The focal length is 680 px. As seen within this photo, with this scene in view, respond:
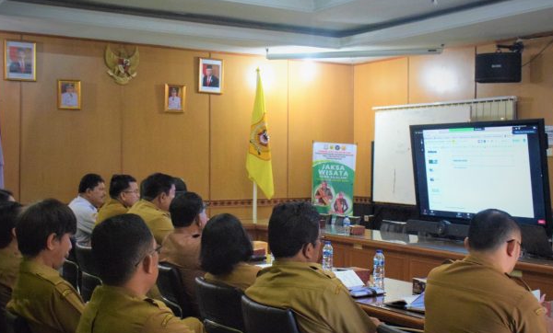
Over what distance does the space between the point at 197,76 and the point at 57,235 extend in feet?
18.8

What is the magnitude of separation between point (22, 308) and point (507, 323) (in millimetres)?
1679

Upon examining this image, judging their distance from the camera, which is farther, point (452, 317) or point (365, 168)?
point (365, 168)

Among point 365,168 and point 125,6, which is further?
point 365,168

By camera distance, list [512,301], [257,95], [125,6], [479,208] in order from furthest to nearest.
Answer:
[257,95]
[125,6]
[479,208]
[512,301]

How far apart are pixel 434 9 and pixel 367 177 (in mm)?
3005

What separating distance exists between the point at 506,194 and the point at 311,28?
11.1 ft

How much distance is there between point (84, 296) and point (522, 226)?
2.91 meters

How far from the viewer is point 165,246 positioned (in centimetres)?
395

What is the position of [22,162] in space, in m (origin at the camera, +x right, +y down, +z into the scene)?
(-2.69, -0.05, 7.29)

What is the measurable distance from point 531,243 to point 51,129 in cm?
515

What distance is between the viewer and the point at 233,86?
8524 mm

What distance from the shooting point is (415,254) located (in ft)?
16.6

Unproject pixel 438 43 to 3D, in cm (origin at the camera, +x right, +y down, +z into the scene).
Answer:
(178, -136, 744)

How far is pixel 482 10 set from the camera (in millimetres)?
6225

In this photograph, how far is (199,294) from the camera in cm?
305

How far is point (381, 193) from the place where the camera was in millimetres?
8569

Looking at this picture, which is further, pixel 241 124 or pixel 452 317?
pixel 241 124

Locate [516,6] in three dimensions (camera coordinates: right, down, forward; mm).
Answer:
(2114, -1408, 5924)

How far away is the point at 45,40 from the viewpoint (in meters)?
7.36

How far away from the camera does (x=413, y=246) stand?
506 cm

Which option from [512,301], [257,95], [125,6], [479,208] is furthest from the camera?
[257,95]

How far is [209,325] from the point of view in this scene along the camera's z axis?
2.92 meters
